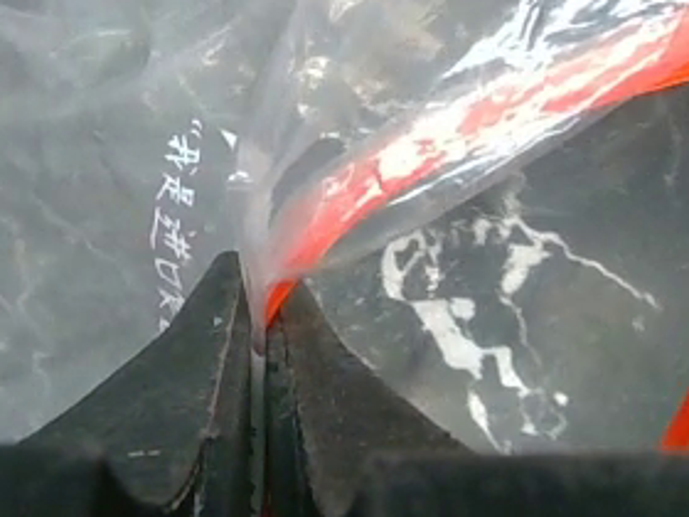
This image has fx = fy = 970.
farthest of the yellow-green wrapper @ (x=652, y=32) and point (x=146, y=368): Yellow-green wrapper not found.
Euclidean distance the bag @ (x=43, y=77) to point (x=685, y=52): 236 millimetres.
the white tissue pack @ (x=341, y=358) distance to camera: White tissue pack not visible.
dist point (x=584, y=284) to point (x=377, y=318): 67 millimetres.
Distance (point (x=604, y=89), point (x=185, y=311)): 57 millimetres.
